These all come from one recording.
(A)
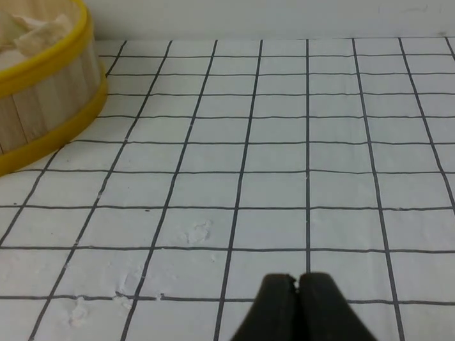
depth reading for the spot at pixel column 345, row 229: 35.2 centimetres
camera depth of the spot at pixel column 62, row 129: 44.8 centimetres
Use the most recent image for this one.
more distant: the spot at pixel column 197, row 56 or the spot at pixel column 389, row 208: the spot at pixel column 197, row 56
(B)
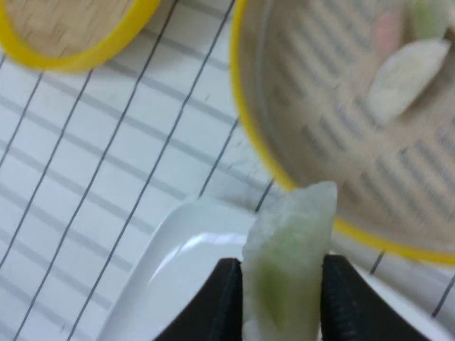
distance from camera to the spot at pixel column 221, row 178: 32.3 centimetres
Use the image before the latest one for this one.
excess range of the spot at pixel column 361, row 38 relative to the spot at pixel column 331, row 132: 14.0 centimetres
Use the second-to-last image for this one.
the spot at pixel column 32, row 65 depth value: 39.8 centimetres
